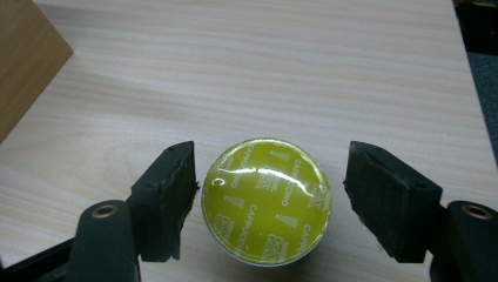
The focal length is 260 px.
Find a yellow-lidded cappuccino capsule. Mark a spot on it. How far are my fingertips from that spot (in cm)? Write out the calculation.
Where the fingertips would meet: at (268, 155), depth ~ 11.2 cm
Yellow-lidded cappuccino capsule: at (267, 205), depth ~ 10.0 cm
Forward = object depth - fingertip depth = 10.0 - 11.2 = -1.2 cm
Right of the fingertips ~ -0.1 cm
Down from the fingertips ~ 1.9 cm
Straight-line distance = sqrt(forward**2 + right**2 + down**2) = sqrt((-1.2)**2 + (-0.1)**2 + 1.9**2) = 2.2 cm
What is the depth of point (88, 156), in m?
0.157
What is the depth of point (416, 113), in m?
0.159
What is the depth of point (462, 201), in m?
0.066
